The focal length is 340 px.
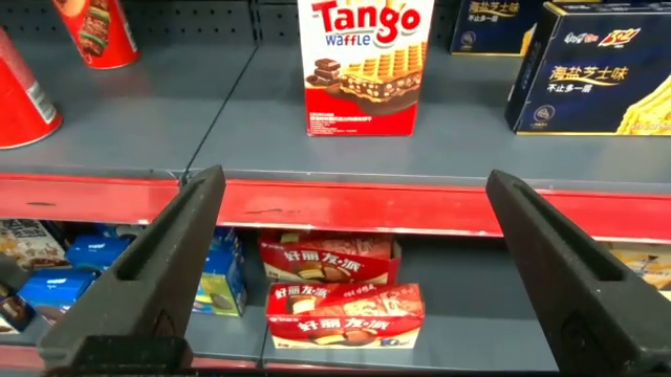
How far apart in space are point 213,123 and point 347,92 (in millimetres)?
143

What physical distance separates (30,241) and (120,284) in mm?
734

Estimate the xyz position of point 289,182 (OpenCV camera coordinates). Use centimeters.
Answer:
(-3.6, -0.4, 27.5)

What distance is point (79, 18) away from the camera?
1.281 ft

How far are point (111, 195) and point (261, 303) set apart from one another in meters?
0.39

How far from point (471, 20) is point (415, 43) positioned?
225mm

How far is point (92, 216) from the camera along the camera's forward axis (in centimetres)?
30.0

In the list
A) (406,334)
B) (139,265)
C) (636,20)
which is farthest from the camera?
(406,334)

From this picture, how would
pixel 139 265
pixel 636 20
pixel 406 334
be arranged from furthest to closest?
pixel 406 334, pixel 636 20, pixel 139 265

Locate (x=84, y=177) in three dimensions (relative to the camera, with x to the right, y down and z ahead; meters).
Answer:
(-0.214, -0.009, 0.289)

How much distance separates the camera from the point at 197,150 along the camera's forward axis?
1.009 feet

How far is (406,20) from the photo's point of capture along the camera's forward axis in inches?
9.64

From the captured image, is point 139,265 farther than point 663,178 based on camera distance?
No

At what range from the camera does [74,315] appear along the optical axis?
6.5 centimetres

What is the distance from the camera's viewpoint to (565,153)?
11.53 inches

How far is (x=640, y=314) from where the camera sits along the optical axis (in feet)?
0.23

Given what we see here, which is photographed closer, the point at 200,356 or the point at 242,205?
the point at 242,205

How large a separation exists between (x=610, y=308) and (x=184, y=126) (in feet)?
1.14

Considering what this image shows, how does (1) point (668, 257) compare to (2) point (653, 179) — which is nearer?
(2) point (653, 179)

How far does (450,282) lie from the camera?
2.107 feet

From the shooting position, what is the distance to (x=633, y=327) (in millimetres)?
66

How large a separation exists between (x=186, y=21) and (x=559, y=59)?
0.45m

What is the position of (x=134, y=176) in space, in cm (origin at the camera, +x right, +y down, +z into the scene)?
(-17.1, -1.0, 29.1)
